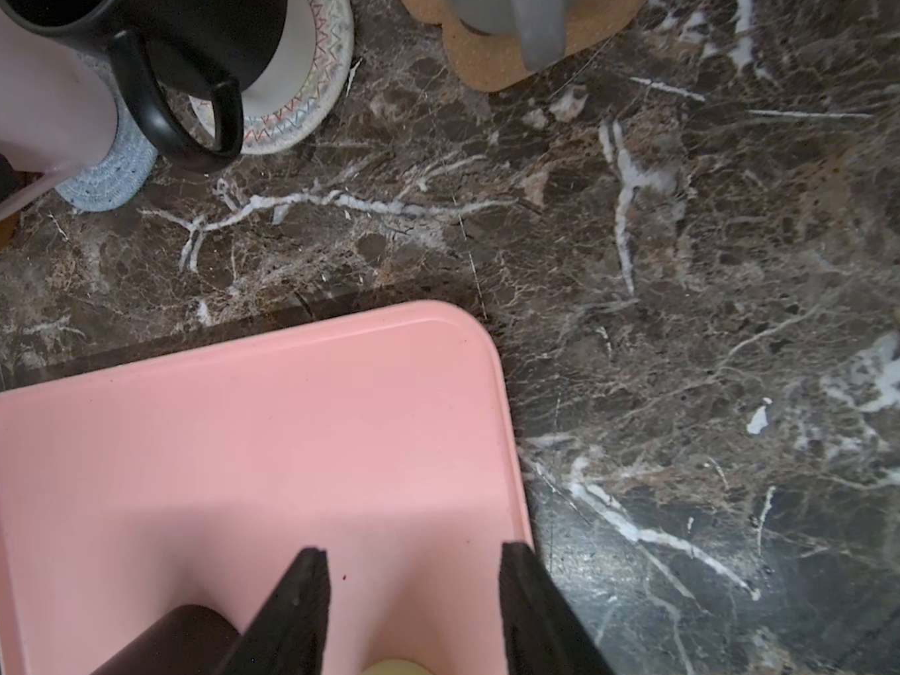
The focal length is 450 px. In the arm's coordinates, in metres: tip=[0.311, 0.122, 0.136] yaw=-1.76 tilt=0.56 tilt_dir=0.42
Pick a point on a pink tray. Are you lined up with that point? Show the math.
Pink tray: pixel (161, 474)
Where the gripper would land: (497, 428)
Error right in the picture ≈ -0.206 m
Error up in the picture ≈ -0.044 m
Picture right, in the arm's axes = (cos(yaw), sin(yaw)) = (cos(-1.76), sin(-1.76)) = (-0.188, -0.982)
Picture up, in the arm's axes = (-sin(yaw), cos(yaw)) = (0.982, -0.188)
Move = error right × picture right + error up × picture up = -0.206 × (-0.188, -0.982) + (-0.044) × (0.982, -0.188) = (-0.004, 0.211) m
Target = tip + move = (0.311, 0.122) + (-0.004, 0.211) = (0.307, 0.333) m
Length of the move = √((-0.004)² + 0.211²) = 0.211 m
Lined up (within 0.02 m)? 0.211 ≥ 0.02, so no
